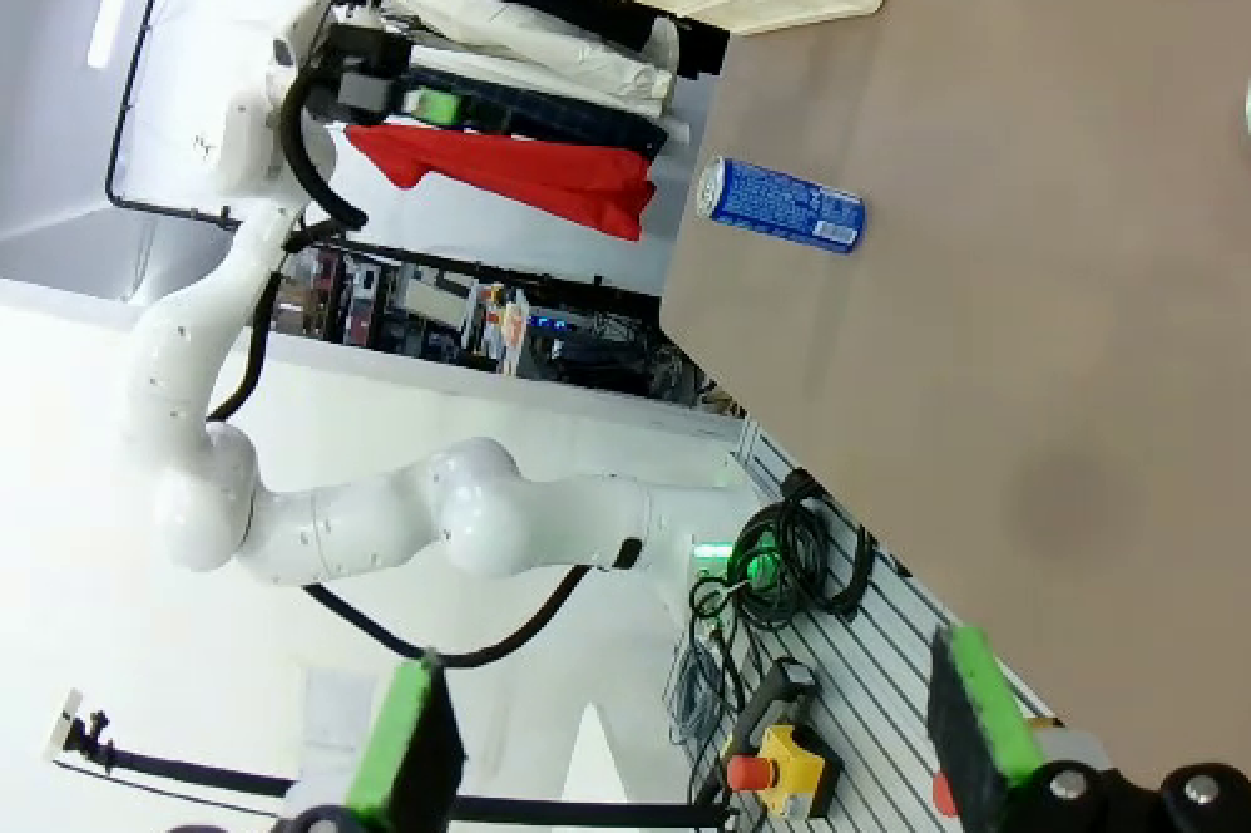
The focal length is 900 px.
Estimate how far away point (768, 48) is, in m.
1.00
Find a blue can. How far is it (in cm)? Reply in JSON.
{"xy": [748, 196], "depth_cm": 69.6}
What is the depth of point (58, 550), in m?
1.78
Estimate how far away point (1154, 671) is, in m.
0.39
